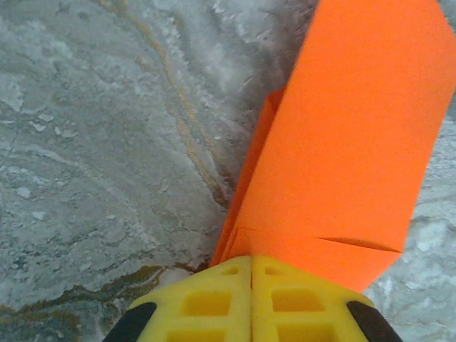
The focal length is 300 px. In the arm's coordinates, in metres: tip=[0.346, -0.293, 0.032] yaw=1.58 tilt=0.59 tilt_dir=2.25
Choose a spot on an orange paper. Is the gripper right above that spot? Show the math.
Orange paper: pixel (356, 131)
Where the gripper would land: (233, 258)
Error right in the image ≈ 0.047 m
Error up in the image ≈ 0.044 m
Image right, in the arm's axes = (cos(yaw), sin(yaw)) = (cos(1.58), sin(1.58)) = (-0.009, 1.000)
Image up, in the arm's axes = (-sin(yaw), cos(yaw)) = (-1.000, -0.009)
Move = error right × image right + error up × image up = 0.047 × (-0.009, 1.000) + 0.044 × (-1.000, -0.009) = (-0.044, 0.047) m
Target = tip + move = (0.346, -0.293) + (-0.044, 0.047) = (0.302, -0.246) m
Length of the move = √((-0.044)² + 0.047²) = 0.064 m
Lined up (within 0.02 m)? 0.064 ≥ 0.02, so no
